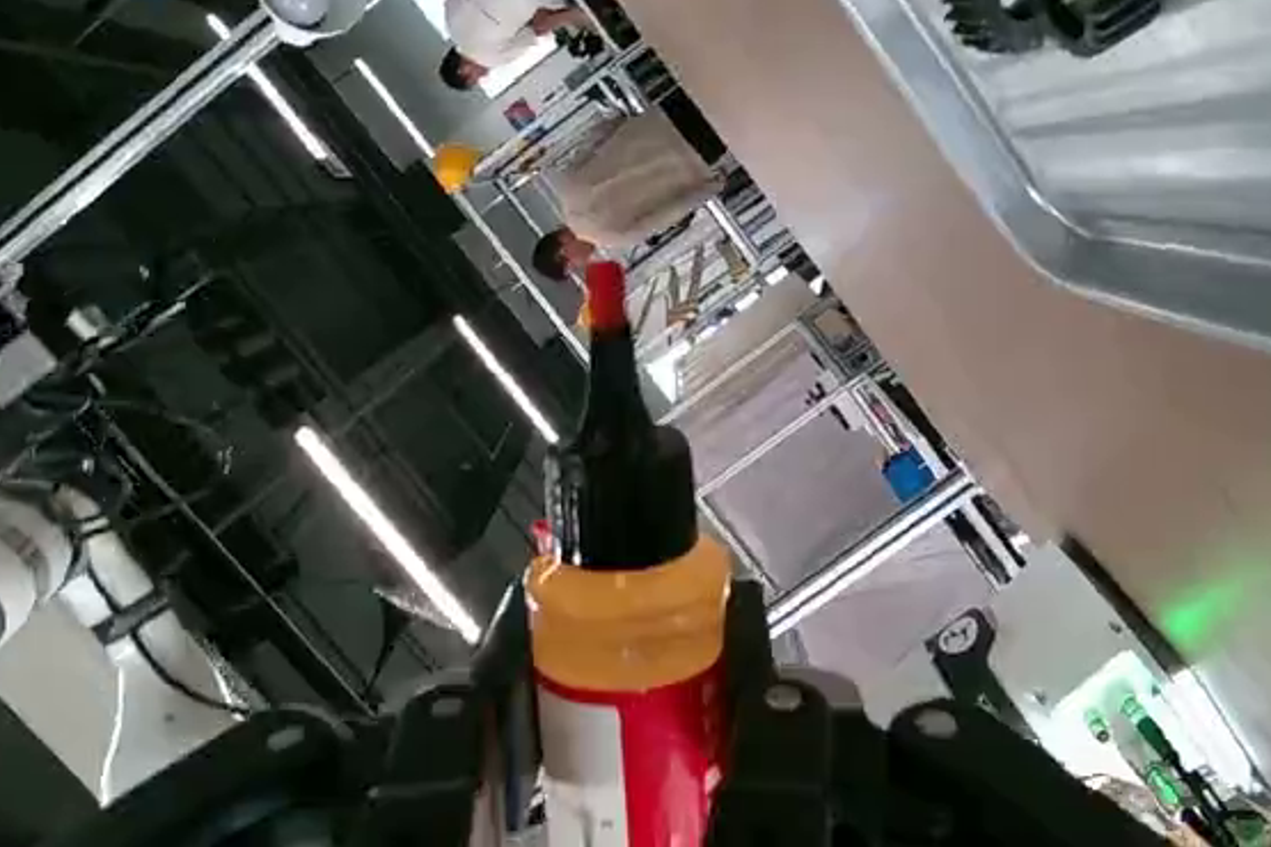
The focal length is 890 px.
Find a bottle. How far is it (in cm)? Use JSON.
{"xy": [630, 591], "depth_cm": 12.4}
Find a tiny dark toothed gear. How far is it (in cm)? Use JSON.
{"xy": [992, 14], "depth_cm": 16.1}
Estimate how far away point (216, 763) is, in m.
0.10
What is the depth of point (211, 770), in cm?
9.7
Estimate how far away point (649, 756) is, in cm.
12.3
